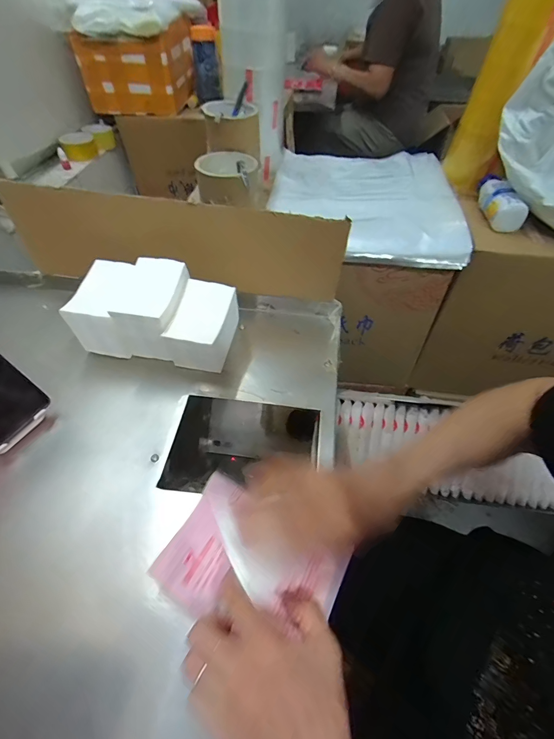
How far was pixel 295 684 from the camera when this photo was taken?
0.236 m

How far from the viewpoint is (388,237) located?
55.6 centimetres

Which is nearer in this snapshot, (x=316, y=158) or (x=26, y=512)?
(x=26, y=512)

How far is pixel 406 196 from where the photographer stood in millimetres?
628

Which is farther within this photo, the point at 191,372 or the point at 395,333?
the point at 395,333

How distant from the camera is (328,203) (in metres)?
0.637

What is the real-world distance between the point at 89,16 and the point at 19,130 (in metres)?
0.323

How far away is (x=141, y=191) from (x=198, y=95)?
35.4 centimetres

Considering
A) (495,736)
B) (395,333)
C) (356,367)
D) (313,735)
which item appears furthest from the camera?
(356,367)

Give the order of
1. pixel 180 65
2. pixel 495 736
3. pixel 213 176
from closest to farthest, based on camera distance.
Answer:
pixel 495 736 → pixel 213 176 → pixel 180 65

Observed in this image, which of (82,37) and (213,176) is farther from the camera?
(82,37)

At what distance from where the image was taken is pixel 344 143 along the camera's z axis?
4.947 feet

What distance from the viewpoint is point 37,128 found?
915 millimetres

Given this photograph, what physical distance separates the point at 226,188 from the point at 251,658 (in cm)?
56.6

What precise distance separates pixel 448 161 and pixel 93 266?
2.278 feet

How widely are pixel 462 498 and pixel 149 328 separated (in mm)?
467

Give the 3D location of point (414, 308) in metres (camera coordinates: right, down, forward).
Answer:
(0.261, -0.116, 0.650)

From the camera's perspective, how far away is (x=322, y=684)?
0.786ft

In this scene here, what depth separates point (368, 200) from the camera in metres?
0.628

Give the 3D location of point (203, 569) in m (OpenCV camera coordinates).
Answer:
(-0.070, 0.192, 0.326)

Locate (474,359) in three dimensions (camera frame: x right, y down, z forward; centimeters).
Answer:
(42.1, -2.0, 72.5)

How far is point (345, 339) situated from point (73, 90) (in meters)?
1.033

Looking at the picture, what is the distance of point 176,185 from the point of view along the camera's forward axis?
1132 mm
